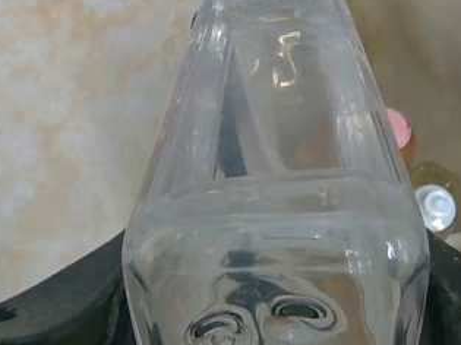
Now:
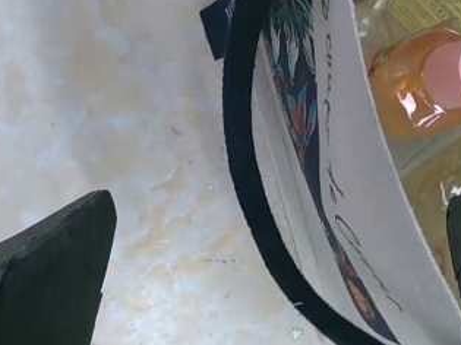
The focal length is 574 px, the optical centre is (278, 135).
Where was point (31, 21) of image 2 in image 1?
[106, 163]
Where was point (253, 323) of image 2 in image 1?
out of view
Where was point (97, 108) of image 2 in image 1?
hidden
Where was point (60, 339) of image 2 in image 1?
on the gripper
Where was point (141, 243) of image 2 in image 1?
hidden
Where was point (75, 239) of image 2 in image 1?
on the gripper
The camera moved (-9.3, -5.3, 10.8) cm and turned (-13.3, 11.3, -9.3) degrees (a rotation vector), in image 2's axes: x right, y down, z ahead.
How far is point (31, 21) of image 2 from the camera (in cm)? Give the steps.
In image 1: (106, 163)
Lens distortion: small
Corrected for the turn = (106, 163) rotated by (13.3, -11.3, 9.3) degrees = (-24, -16)
Parallax in x = -24 - 31 = -55 px
Pixels from centre = -24 - 278 = -302 px
Depth = (focal length * move right - pixels from centre * move ahead) / parallax = (574 * (-9.3) - (-302) * 10.8) / (-55) = (-5338.2 - (-3261.6)) / (-55) = -2076.6 / (-55) = 37.8 cm
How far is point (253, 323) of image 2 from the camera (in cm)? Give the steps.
In image 1: out of view, so can't triangulate
Estimated depth ≈ 42.3 cm
